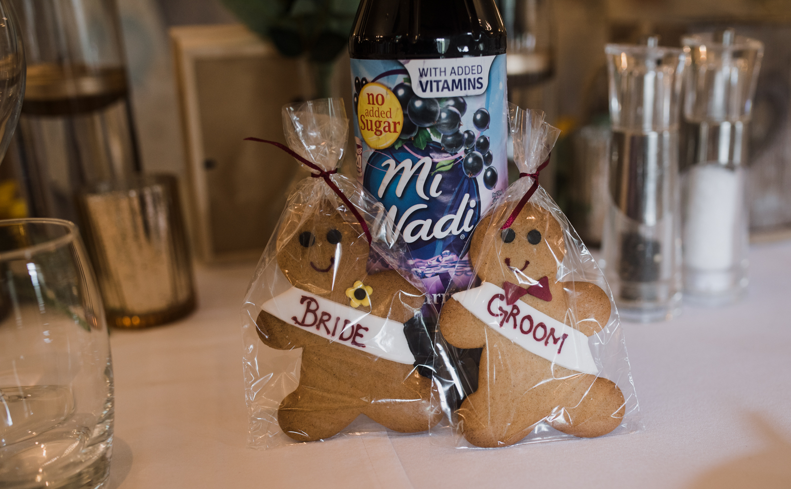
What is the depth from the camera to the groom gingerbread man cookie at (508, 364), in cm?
45.3
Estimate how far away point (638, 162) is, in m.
0.629
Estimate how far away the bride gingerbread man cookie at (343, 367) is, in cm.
46.1
